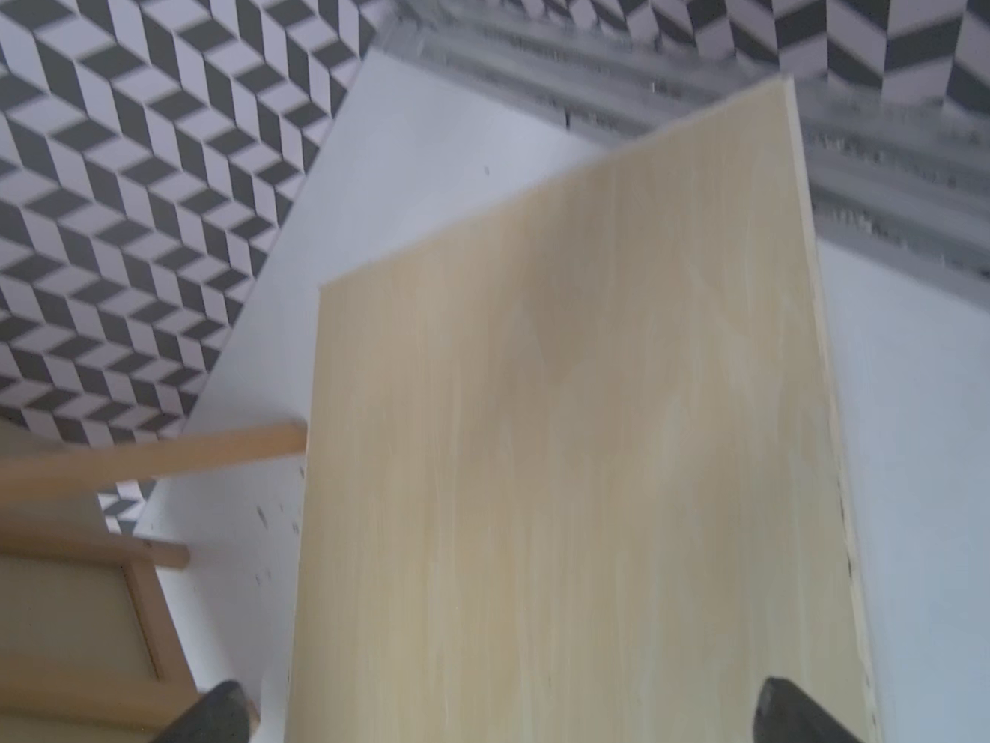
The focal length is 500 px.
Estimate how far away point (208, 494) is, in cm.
40.4
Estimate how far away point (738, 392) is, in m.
0.19
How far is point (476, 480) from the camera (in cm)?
24.9
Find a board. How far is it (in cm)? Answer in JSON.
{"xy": [577, 548], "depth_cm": 21.3}
